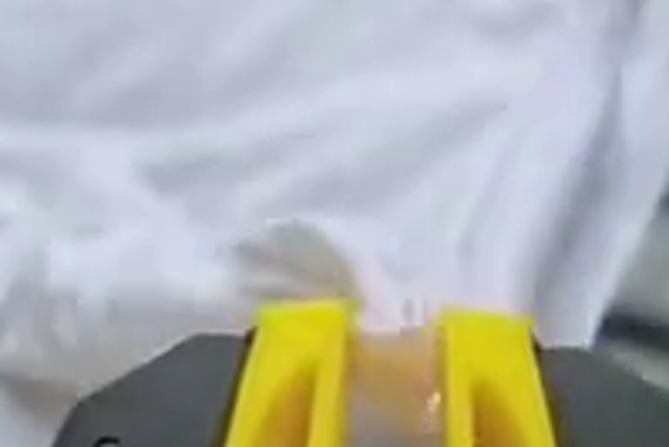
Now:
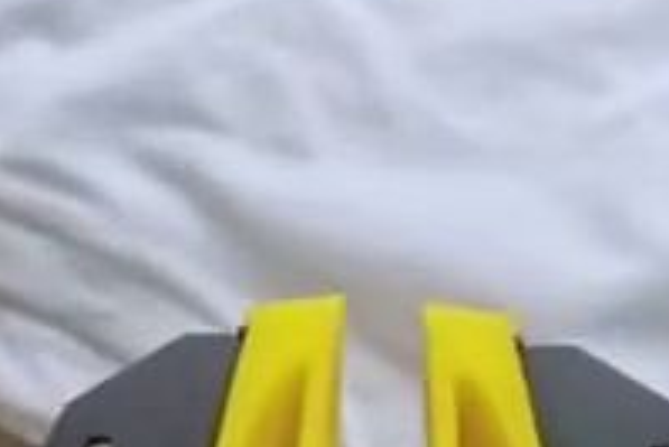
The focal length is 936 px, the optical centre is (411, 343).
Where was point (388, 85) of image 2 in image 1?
out of view
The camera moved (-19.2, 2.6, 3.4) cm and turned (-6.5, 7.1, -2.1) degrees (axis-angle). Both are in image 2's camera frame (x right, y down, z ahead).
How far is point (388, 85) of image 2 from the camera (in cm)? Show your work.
In image 1: out of view, so can't triangulate
Depth ≈ 24.9 cm
